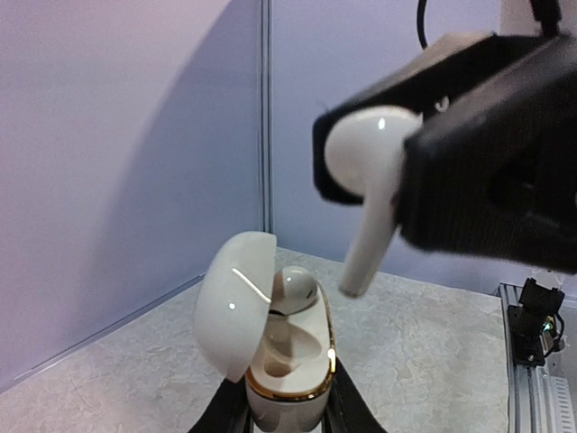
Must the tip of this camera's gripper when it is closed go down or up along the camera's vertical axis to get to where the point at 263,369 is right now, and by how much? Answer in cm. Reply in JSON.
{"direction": "up", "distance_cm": 1.7}

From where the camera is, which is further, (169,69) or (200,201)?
(200,201)

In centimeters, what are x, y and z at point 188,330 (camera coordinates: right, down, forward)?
(-19.0, 23.2, 55.1)

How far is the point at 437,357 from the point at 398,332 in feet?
0.322

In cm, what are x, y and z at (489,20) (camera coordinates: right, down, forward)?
(48.0, -45.1, 51.4)

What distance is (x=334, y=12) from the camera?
714mm

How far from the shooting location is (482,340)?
1.590 ft

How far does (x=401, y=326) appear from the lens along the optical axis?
0.557 meters

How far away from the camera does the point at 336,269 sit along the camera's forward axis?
2.610 feet

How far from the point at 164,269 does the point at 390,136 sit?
71.6 cm

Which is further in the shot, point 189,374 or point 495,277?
point 495,277

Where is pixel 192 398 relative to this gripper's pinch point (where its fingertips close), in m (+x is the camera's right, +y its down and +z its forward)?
(-0.142, 0.230, 0.301)

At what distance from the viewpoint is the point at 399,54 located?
0.666 metres

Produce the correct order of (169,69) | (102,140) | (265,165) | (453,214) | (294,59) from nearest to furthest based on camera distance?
(453,214) < (102,140) < (169,69) < (294,59) < (265,165)

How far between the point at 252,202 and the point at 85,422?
0.744 metres

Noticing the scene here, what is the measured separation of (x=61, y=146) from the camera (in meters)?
0.424

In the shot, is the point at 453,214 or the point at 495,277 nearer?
the point at 453,214

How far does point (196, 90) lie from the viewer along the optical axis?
67.1 centimetres

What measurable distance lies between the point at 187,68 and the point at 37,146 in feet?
1.250

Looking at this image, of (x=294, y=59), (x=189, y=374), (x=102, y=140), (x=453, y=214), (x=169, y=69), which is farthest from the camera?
(x=294, y=59)

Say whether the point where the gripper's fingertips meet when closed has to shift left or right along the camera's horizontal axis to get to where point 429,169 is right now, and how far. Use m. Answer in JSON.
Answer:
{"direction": "right", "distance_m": 0.017}

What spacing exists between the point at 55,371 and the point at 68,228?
10.37 inches

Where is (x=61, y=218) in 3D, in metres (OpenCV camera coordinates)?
(-0.398, 0.012, 0.446)

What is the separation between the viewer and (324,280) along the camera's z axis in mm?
741

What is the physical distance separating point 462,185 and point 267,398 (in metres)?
0.057

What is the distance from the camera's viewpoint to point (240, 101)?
815mm

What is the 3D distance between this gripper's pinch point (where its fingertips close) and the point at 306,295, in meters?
0.031
